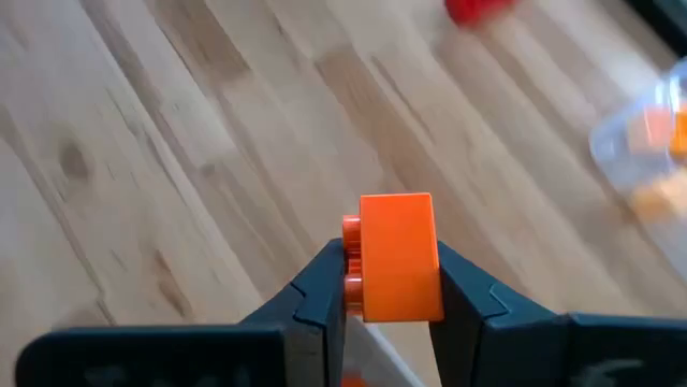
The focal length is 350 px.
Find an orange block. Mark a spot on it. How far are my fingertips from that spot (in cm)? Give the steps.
Where the fingertips would meet: at (383, 254), depth ≈ 10.9 cm
Orange block: at (399, 247), depth ≈ 8.9 cm
Ahead = object depth − fingertip depth = 8.9 − 10.9 = -2.0 cm
Right of the fingertips ≈ 0.2 cm
Down from the fingertips ≈ -0.5 cm
Distance = √(ahead² + right² + down²) = √((-2.0)² + 0.2² + (-0.5)²) = 2.1 cm
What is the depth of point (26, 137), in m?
0.267
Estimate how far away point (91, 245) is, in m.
0.251
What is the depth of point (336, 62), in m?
0.296
